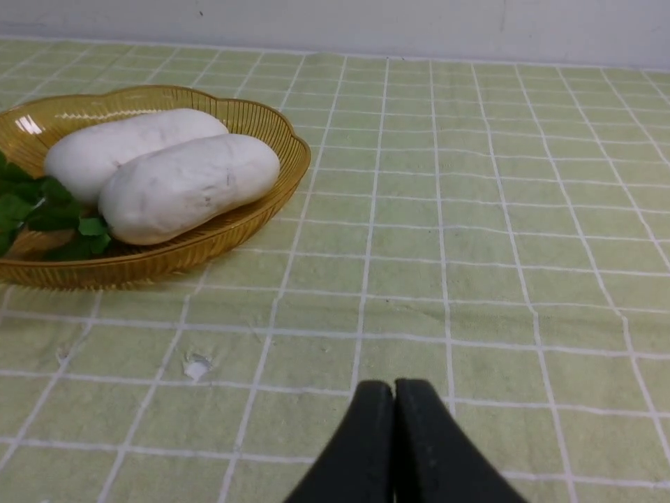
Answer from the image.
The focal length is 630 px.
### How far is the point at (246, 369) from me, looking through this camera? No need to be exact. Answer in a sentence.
I'd estimate 324 millimetres.

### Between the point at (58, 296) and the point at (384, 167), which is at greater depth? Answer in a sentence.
The point at (384, 167) is deeper.

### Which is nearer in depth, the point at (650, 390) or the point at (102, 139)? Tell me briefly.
Should be the point at (650, 390).

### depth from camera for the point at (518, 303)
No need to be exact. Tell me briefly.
366 millimetres or so.

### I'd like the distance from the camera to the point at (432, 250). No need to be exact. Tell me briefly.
Around 411 millimetres.

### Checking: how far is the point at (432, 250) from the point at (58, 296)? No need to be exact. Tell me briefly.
Just about 226 millimetres.

